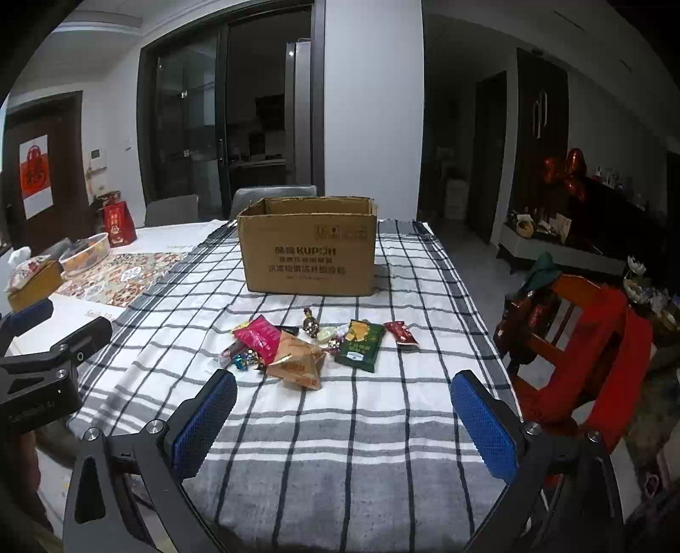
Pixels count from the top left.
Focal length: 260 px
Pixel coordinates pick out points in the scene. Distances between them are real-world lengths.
What's the straight distance from point x=376, y=312 over to point x=247, y=143?
=> About 402.2 cm
Estimate the distance that separates point x=321, y=133 and point x=433, y=435.
=> About 159.8 cm
camera to point x=369, y=142 distance pls
=> About 137.1 cm
How much farther than point x=200, y=286 is point x=247, y=143 from the camera?
=> About 284.4 cm
How far into the scene is point x=245, y=352, counting from the camera?
=> About 33.3 cm
Which is farther away in this picture, point x=376, y=312 or point x=433, y=435?
=> Point x=376, y=312
Give me the depth of point x=321, y=133.
=> About 136.5 cm
